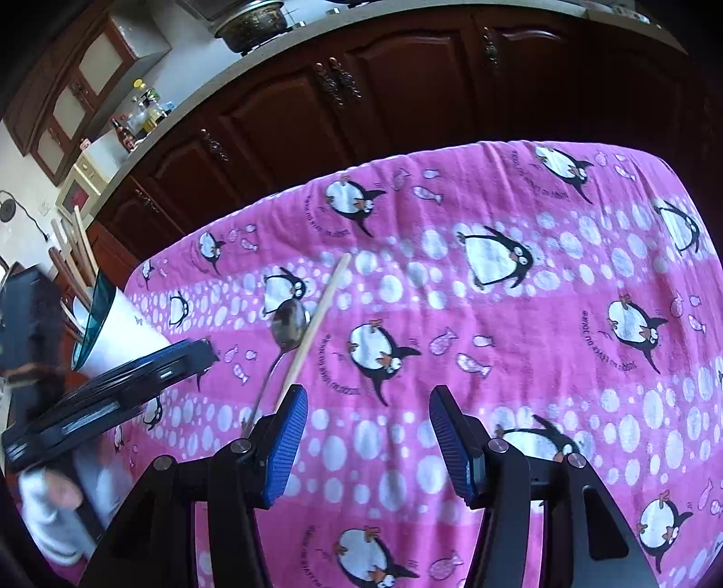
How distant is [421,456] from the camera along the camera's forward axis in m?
0.144

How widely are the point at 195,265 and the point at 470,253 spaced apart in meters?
0.323

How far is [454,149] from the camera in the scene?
197mm

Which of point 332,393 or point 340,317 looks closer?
point 332,393

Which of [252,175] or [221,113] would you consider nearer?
[221,113]

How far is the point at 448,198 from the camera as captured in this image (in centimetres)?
20.0

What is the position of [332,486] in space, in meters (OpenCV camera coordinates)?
(-0.020, 0.103, 0.152)

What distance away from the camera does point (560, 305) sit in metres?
0.155

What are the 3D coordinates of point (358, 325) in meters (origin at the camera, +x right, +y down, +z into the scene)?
(-0.004, 0.003, 0.207)

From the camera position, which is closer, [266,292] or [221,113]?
[266,292]

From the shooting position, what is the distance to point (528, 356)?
15.0 cm

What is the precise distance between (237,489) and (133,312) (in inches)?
12.12

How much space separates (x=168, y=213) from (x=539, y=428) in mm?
1219

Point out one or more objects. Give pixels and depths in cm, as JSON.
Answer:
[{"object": "cabinets", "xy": [407, 104], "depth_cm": 57.7}]

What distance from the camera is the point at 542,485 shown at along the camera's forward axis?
6.0cm

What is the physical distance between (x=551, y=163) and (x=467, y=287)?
13.5 centimetres

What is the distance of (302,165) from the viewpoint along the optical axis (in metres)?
0.748

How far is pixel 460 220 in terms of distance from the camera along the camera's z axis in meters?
0.199
